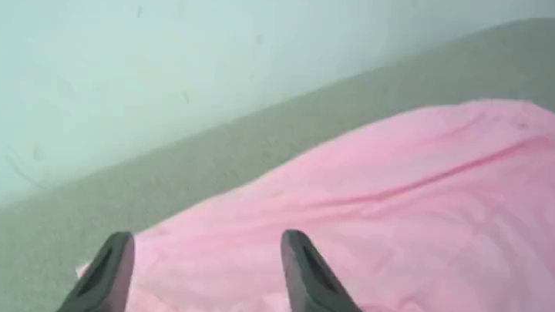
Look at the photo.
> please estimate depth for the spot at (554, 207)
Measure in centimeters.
28.0 centimeters
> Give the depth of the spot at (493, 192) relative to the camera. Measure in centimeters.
29.8 centimeters
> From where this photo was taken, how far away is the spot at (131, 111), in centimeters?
51.6 centimeters
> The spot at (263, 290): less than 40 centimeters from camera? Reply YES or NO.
YES
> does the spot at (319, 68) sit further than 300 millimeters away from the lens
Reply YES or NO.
YES
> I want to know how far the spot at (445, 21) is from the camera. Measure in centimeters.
66.9 centimeters
